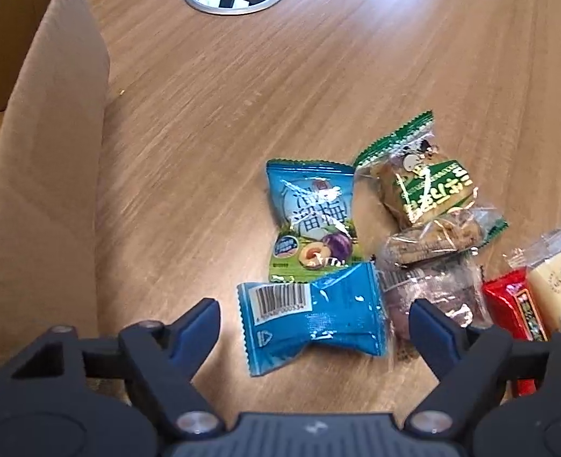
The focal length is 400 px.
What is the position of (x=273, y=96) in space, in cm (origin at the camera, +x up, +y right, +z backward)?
(8.5, -0.5, -25.1)

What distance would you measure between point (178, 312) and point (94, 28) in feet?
0.534

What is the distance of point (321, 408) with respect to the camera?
17.3cm

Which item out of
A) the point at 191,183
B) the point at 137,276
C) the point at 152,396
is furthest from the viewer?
the point at 191,183

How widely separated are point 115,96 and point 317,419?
0.250 meters

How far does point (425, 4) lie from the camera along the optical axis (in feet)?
1.039

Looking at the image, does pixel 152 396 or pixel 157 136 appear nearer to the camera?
pixel 152 396

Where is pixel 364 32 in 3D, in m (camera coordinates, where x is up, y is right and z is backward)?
(0.157, 0.065, -0.288)

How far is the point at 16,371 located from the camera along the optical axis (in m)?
0.073

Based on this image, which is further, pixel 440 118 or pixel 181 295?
pixel 440 118

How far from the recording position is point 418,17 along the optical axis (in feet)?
1.001

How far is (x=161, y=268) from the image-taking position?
19.8 centimetres

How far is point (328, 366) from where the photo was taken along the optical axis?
18.1cm

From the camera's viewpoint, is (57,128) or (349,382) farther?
(349,382)

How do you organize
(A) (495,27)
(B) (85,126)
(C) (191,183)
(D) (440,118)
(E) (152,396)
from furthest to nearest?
1. (A) (495,27)
2. (D) (440,118)
3. (C) (191,183)
4. (B) (85,126)
5. (E) (152,396)

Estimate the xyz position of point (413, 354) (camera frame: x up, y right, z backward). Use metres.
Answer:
(-0.063, 0.065, -0.184)

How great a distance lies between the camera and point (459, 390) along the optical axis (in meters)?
0.068

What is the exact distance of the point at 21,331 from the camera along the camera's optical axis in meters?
0.103

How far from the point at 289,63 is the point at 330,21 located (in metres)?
0.065

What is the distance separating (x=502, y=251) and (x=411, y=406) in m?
0.107

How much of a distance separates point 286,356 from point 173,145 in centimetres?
13.7

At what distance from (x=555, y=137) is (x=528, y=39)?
134 millimetres

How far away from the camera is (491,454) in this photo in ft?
0.157
